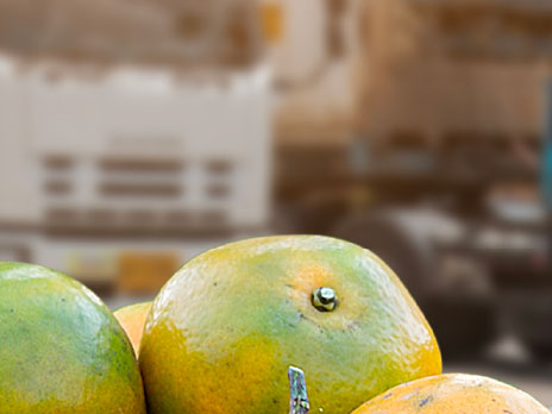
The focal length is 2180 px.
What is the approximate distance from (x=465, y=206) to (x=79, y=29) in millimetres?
4495

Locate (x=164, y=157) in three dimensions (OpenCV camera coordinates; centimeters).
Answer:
(-60, -26, 1166)

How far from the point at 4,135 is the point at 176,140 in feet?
3.23

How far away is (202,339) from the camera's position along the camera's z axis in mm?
2249

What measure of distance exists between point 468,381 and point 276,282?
9.7 inches

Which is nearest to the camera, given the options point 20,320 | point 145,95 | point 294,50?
point 20,320

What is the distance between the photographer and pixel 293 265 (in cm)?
233

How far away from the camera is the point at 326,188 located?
48.3 ft

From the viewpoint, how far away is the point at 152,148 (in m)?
11.6

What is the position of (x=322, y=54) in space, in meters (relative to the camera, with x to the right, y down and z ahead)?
(0.29, -0.97, 13.98)

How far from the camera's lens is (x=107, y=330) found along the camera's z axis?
2254mm

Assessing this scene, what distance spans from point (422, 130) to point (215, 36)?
3481 millimetres

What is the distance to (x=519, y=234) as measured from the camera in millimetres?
14999

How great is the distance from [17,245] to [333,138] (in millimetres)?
3595

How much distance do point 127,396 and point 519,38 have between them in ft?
43.1

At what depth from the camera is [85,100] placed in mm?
11269

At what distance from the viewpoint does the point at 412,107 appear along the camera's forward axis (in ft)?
48.4

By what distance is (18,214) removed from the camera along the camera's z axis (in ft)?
37.1

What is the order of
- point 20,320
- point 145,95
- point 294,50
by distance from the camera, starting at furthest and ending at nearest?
point 294,50 → point 145,95 → point 20,320

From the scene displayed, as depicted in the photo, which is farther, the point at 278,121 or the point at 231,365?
the point at 278,121

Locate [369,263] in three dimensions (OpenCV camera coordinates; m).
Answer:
(0.10, 0.06, 2.39)

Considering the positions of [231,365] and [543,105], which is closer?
[231,365]
